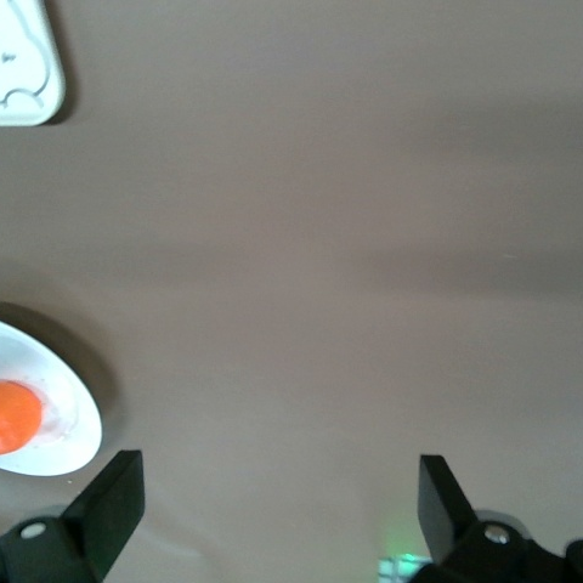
Compared with the jaws, the orange is off to the left.
